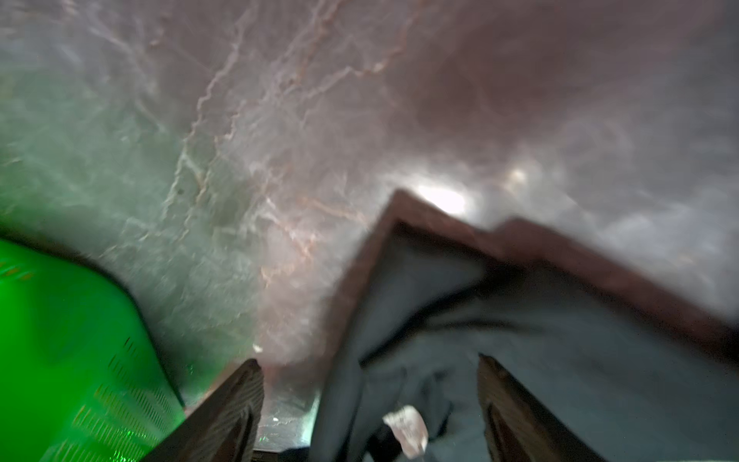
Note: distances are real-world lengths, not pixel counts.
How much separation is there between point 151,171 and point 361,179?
0.295ft

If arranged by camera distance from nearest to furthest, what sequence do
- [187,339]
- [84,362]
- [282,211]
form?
[282,211]
[84,362]
[187,339]

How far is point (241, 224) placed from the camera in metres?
0.117

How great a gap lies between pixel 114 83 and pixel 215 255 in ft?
0.248

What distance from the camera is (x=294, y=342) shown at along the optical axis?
0.583 ft

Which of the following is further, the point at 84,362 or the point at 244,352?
the point at 244,352

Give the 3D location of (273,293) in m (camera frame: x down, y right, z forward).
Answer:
(0.034, -0.052, 0.145)

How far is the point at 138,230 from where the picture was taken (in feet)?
0.442

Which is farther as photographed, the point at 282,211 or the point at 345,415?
the point at 345,415

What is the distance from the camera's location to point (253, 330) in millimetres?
179

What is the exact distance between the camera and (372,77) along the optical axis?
0.233 feet

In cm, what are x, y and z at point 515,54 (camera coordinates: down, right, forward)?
(-3.9, 3.6, 6.2)

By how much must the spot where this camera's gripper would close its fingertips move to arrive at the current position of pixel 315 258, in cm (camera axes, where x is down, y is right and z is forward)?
(-3.8, -2.4, 2.6)

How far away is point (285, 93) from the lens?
7.8cm

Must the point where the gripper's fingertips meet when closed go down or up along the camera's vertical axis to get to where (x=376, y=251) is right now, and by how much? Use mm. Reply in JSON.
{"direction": "up", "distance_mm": 41}

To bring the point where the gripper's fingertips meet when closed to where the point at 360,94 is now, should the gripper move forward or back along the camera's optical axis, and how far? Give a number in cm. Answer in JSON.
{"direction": "back", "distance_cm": 2.1}

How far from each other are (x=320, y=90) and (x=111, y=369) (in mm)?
189

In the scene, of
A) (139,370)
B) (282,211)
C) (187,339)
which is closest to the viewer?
(282,211)

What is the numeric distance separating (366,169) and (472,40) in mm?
43

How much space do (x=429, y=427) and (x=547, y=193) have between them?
0.481 feet

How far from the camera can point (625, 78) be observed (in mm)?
61

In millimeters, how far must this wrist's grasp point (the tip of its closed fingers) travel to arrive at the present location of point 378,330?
21

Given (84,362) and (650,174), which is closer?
(650,174)

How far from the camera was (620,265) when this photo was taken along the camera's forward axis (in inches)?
3.59

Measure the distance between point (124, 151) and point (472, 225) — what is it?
139mm

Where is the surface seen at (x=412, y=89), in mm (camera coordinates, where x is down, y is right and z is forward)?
(-36, 13, 71)

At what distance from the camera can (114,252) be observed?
15.2cm
